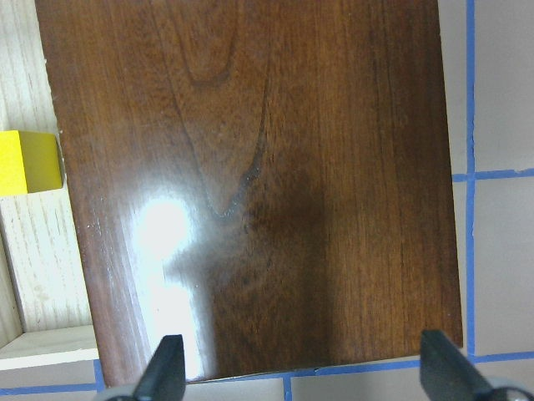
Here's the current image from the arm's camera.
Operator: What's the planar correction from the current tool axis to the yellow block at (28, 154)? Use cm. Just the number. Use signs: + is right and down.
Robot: -20.3, -7.8
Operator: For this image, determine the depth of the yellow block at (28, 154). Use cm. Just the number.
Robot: 30.4
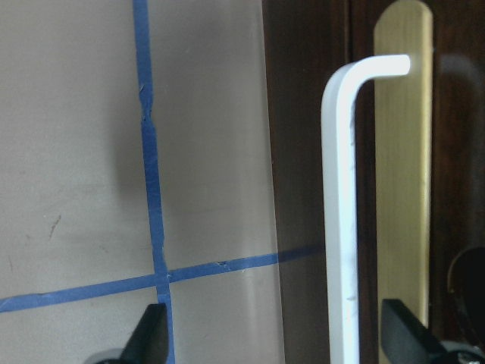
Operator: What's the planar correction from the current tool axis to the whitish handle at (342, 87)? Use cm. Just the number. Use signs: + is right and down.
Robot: +2.4, -9.5
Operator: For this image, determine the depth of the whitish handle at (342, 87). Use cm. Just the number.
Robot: 12.8
